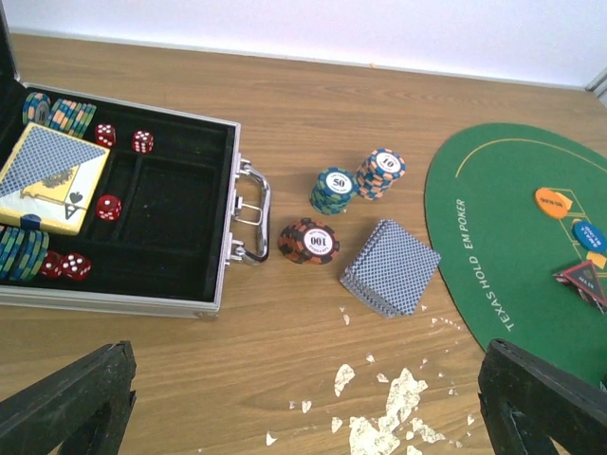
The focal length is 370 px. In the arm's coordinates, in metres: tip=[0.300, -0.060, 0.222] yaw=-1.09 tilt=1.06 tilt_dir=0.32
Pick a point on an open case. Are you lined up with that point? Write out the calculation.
Open case: pixel (223, 218)
Going straight down, the gripper lands at: (225, 439)
Offset right in the picture ≈ -0.023 m
Offset up in the picture ≈ 0.165 m
Picture right, in the arm's axes = (cos(yaw), sin(yaw)) = (cos(-1.09), sin(-1.09)) = (0.462, -0.887)
Picture up, in the arm's axes = (-sin(yaw), cos(yaw)) = (0.887, 0.462)
Move = offset right × picture right + offset up × picture up = -0.023 × (0.462, -0.887) + 0.165 × (0.887, 0.462) = (0.136, 0.097) m
Goal = tip + move = (0.300, -0.060) + (0.136, 0.097) = (0.436, 0.037) m
Distance to move = √(0.136² + 0.097²) = 0.167 m
Lined up (within 0.02 m)? 0.167 ≥ 0.02, so no
